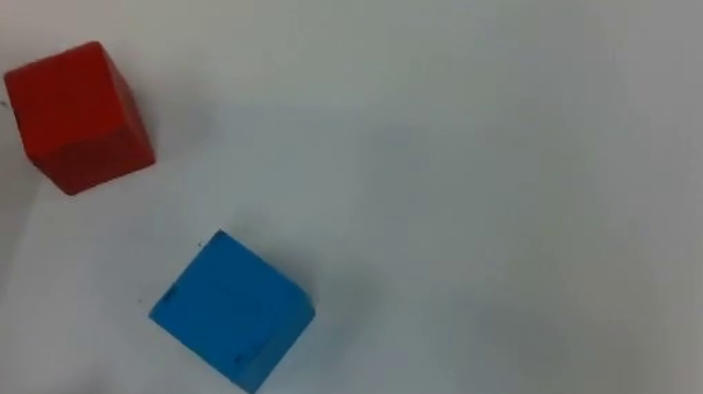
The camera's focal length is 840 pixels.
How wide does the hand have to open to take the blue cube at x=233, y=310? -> Close to 0.063 meters.
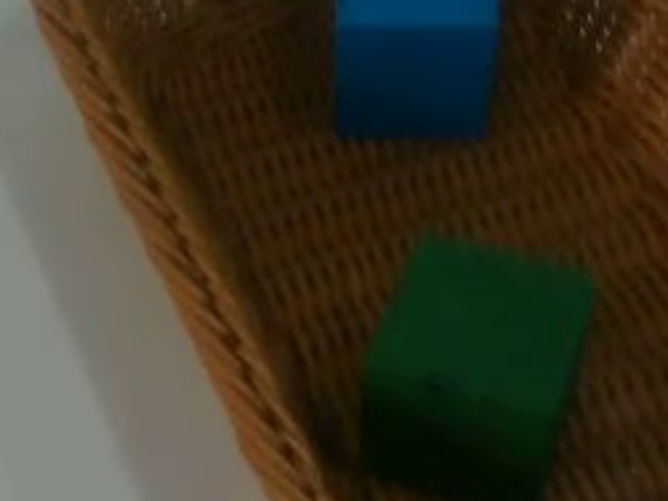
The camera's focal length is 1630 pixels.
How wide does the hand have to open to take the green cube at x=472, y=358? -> Close to 0.050 meters.
